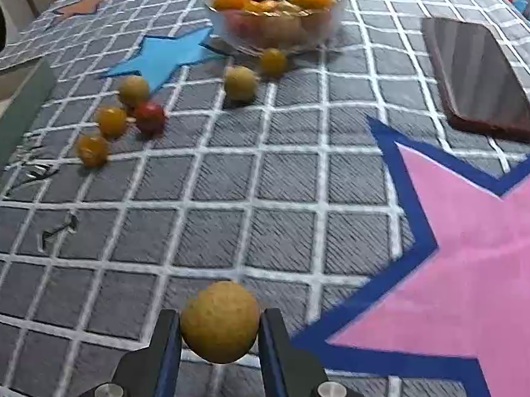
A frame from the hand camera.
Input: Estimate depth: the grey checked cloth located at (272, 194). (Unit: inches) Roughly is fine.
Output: Roughly 8 in from the viewpoint.
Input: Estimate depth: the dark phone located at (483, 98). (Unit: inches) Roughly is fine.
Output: Roughly 8 in from the viewpoint.
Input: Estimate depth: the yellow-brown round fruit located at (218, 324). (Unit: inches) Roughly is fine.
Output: Roughly 4 in from the viewpoint.
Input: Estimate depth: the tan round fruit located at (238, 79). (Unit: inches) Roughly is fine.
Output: Roughly 10 in from the viewpoint.
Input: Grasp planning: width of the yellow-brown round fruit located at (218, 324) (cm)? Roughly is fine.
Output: 2 cm, roughly.
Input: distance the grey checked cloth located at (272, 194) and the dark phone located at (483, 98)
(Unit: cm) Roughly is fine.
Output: approx 18 cm
